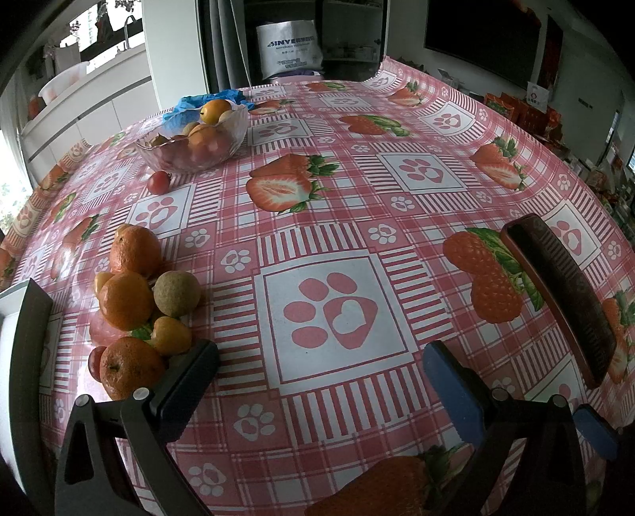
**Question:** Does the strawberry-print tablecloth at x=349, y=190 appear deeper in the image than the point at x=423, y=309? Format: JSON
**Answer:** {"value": true}

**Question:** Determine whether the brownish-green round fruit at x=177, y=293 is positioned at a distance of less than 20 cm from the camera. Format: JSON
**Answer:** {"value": true}

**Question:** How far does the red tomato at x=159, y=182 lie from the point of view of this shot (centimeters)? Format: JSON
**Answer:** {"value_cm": 18.4}

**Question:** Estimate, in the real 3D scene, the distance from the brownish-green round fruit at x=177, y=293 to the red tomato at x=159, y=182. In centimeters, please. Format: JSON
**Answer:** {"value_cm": 14.5}

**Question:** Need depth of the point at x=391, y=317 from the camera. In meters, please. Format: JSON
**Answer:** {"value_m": 0.124}

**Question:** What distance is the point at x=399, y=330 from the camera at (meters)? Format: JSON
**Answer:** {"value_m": 0.119}

